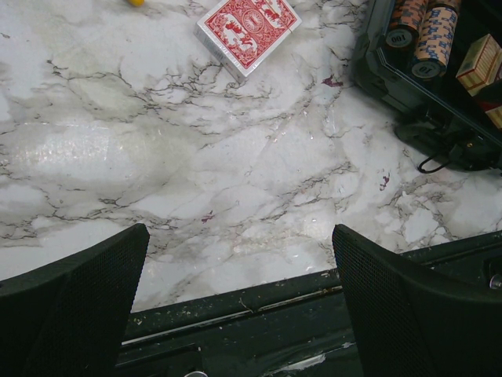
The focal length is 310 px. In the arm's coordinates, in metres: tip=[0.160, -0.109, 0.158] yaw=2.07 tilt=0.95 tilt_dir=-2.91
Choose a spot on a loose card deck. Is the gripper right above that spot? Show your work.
Loose card deck: at (249, 31)
Going straight down, the gripper lands at: (191, 216)
Offset right in the image ≈ 0.050 m
Offset up in the image ≈ 0.175 m
Image right, in the arm's axes = (cos(yaw), sin(yaw)) = (cos(2.07), sin(2.07)) = (-0.479, 0.878)
Image up, in the arm's axes = (-sin(yaw), cos(yaw)) = (-0.878, -0.479)
Move = offset right × image right + offset up × image up = 0.050 × (-0.479, 0.878) + 0.175 × (-0.878, -0.479) = (-0.178, -0.040) m
Goal = tip + move = (0.160, -0.109) + (-0.178, -0.040) = (-0.018, -0.149) m
Distance to move = √((-0.178)² + (-0.040)²) = 0.182 m
Lined up (within 0.02 m)? 0.182 ≥ 0.02, so no
